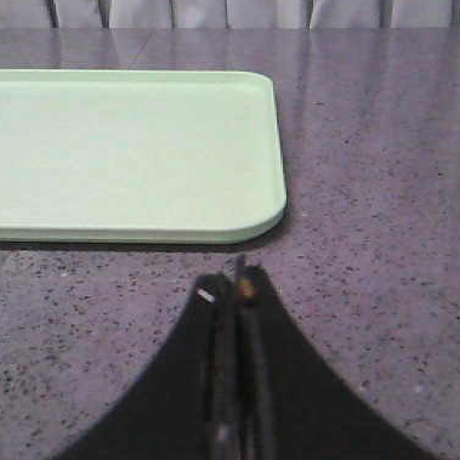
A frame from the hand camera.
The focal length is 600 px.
you're the gripper. is the tray @ column 74, row 155 less than 66 centimeters from your fingertips?
=> Yes.
